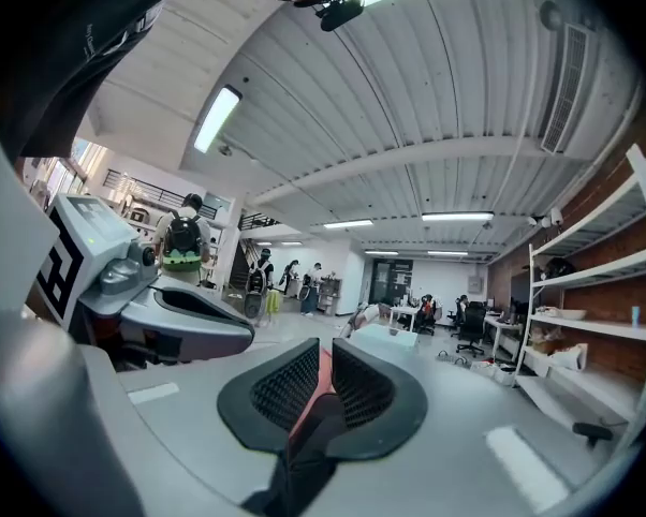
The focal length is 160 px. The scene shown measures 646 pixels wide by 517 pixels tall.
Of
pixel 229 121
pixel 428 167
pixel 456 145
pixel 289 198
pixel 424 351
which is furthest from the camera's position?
pixel 289 198

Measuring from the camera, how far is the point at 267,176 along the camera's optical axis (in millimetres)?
2884

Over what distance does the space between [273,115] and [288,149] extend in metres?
0.609

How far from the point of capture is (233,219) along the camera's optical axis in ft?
11.262

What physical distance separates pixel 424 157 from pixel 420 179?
2.398 ft

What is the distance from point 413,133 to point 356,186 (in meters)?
1.392

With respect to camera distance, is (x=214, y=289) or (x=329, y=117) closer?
(x=329, y=117)

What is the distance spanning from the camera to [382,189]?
2697 mm

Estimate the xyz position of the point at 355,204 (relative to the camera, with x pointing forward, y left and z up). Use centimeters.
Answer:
(345.1, -71.9, 119.7)

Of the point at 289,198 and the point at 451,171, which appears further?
the point at 289,198

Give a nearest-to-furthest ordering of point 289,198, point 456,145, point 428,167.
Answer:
point 456,145
point 428,167
point 289,198

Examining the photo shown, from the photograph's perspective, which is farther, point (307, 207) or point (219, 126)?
point (307, 207)

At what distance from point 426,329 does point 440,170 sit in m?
4.357

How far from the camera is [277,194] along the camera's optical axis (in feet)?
10.682

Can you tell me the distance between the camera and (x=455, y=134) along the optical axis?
4.073 feet

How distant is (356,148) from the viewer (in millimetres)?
1910

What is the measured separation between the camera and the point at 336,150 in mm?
2018

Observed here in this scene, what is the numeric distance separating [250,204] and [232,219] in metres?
0.746

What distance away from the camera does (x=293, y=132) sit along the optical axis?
1777 millimetres

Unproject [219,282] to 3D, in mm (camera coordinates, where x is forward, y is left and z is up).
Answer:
(3206, 2270, -525)

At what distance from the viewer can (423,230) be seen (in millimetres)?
3895

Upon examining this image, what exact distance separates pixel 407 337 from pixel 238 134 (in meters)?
3.373

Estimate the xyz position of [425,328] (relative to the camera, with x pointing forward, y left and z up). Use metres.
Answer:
(4.122, -3.035, -2.083)
